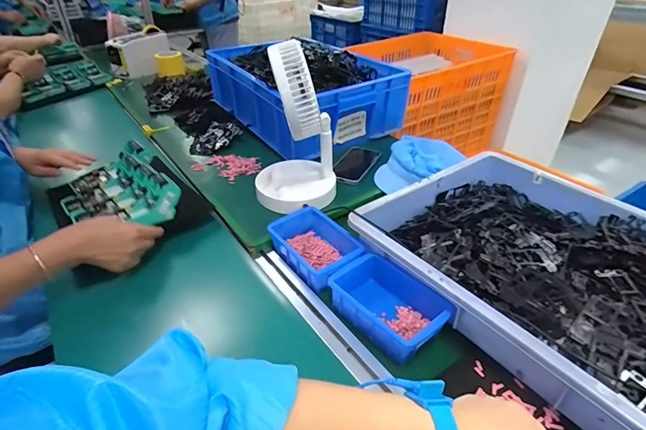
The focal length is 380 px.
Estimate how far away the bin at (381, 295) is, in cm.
53.1
